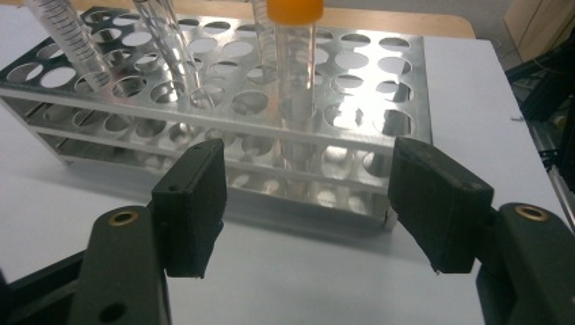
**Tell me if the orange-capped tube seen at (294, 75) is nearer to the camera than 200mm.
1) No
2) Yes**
2)

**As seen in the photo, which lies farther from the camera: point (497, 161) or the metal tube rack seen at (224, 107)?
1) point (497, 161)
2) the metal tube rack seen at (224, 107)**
1)

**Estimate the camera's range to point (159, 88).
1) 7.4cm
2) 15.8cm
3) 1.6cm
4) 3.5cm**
2)

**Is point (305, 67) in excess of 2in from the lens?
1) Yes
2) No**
1)

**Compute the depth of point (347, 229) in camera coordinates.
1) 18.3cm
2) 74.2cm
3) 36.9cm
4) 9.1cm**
1)

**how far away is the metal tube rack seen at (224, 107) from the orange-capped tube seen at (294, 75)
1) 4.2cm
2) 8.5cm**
1)

